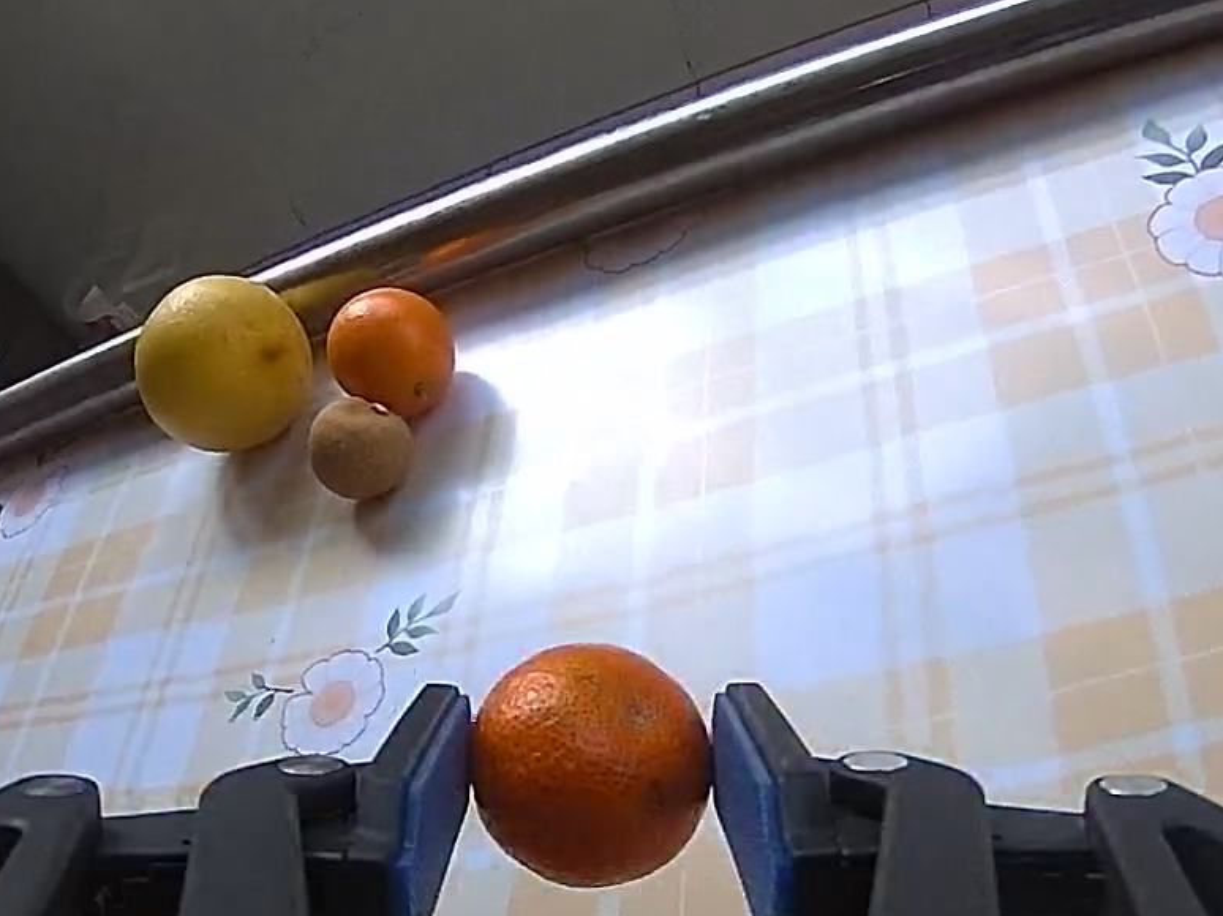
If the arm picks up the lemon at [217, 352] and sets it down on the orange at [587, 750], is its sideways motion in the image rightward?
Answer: yes
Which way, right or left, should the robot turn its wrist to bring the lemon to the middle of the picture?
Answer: left
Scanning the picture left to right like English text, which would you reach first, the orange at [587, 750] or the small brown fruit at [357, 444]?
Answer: the small brown fruit
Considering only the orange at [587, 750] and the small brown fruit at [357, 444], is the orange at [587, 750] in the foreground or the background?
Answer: the foreground
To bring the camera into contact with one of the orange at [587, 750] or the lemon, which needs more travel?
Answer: the lemon
